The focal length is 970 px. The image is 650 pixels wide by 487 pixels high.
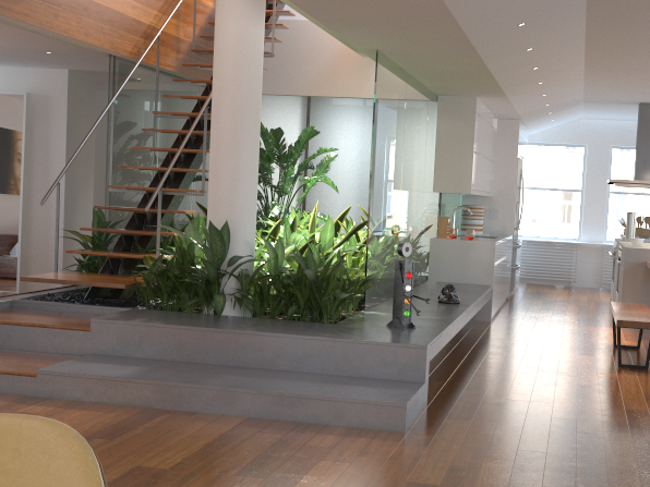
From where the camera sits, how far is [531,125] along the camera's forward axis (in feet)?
43.1

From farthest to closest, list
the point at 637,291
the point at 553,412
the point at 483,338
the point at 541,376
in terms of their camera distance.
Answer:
1. the point at 637,291
2. the point at 483,338
3. the point at 541,376
4. the point at 553,412

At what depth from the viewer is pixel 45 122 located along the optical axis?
34.1ft

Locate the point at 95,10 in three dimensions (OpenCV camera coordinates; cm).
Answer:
(-178, -182, 777)

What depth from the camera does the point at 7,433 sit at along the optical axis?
1.99 meters

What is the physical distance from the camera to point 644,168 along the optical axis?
1160 cm

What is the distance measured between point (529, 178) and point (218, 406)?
10334 mm

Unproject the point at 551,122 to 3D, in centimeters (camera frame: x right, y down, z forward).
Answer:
(318, -170, 1343)

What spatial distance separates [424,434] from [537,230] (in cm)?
1015

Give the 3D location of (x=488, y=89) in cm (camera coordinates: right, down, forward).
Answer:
(154, -145, 905)

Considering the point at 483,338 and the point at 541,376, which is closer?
the point at 541,376

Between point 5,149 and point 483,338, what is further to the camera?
point 5,149

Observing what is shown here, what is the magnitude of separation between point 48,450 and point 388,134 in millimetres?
5793

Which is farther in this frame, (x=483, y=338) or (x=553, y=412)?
(x=483, y=338)

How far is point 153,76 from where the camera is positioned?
910 centimetres

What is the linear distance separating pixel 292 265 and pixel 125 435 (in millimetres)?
2232

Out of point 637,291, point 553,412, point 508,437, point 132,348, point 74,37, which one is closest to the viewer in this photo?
point 508,437

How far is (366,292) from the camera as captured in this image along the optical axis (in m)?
7.11

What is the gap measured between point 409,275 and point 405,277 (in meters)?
0.04

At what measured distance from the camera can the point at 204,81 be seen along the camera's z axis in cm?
894

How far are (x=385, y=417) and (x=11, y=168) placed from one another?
6.66m

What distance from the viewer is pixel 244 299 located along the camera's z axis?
646 centimetres

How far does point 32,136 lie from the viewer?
10430 millimetres
